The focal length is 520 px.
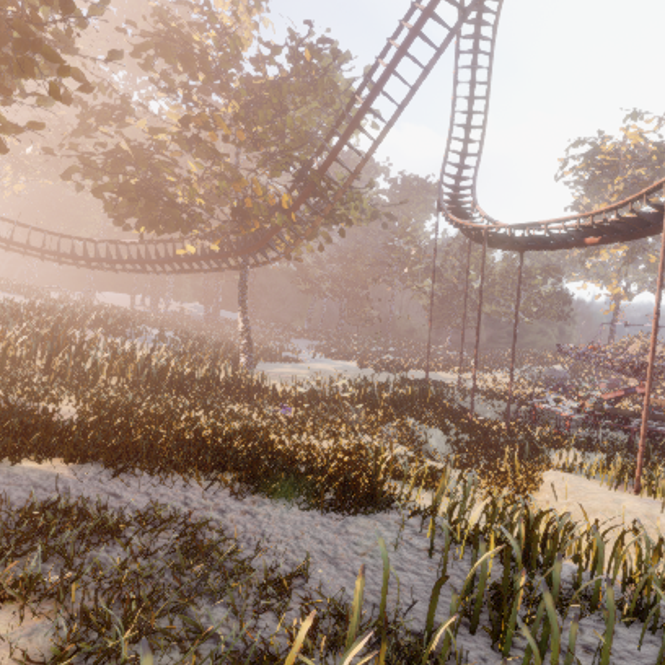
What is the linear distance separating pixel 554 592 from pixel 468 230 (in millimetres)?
24007

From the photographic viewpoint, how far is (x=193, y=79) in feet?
83.9

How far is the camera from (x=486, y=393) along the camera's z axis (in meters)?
30.7

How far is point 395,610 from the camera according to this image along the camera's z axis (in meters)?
5.55

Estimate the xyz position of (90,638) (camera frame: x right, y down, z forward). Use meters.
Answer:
(-1.99, 2.57, 4.47)

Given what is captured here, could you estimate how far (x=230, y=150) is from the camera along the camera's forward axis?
78.2 meters

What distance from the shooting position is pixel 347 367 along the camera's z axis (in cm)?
4299

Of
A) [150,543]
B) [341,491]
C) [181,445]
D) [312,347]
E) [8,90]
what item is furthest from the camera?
[312,347]

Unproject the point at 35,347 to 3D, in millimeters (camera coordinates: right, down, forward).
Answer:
(-9231, 601, 17800)

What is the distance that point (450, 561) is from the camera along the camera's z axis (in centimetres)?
718

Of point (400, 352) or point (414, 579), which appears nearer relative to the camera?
point (414, 579)

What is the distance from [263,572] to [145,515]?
186cm

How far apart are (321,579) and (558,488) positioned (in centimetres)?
1147

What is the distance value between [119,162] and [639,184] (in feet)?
145

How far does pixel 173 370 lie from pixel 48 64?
10270mm

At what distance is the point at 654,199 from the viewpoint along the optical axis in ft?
162

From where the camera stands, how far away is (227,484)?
9343 millimetres

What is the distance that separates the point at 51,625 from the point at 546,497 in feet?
44.5

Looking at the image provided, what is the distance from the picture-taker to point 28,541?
238 inches

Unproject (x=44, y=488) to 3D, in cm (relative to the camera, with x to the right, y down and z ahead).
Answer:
(-399, 224, 778)

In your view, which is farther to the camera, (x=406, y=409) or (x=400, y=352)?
(x=400, y=352)

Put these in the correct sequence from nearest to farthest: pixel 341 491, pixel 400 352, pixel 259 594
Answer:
pixel 259 594 < pixel 341 491 < pixel 400 352

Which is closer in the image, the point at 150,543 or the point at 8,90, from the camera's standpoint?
the point at 150,543
